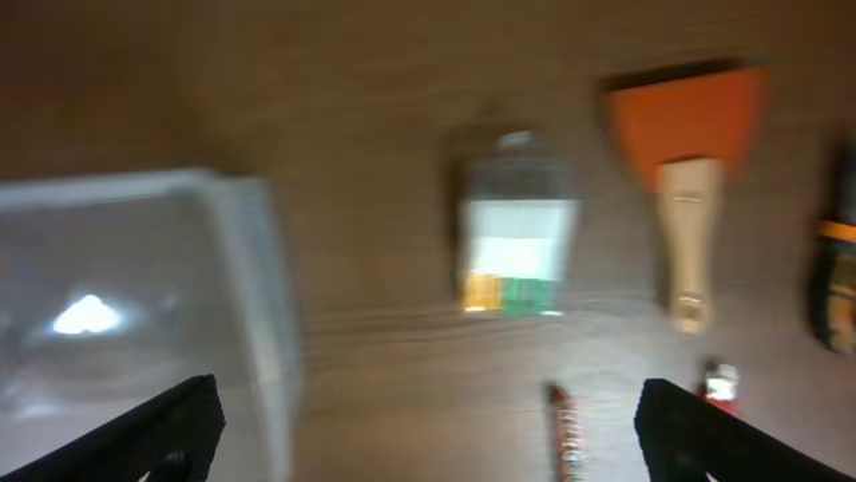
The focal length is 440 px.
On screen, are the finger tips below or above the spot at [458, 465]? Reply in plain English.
In the shot, the finger tips are above the spot at [458, 465].
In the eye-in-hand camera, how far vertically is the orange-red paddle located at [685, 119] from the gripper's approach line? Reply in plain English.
Offset is 23 millimeters up.
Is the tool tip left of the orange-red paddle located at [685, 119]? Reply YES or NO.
YES
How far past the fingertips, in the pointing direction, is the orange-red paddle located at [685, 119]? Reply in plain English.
About 233 millimeters, forward only.
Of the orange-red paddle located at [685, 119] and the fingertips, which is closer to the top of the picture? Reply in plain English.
The orange-red paddle located at [685, 119] is nearer the top of the picture than the fingertips.
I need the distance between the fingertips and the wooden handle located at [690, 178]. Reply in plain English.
Close to 284 millimeters.
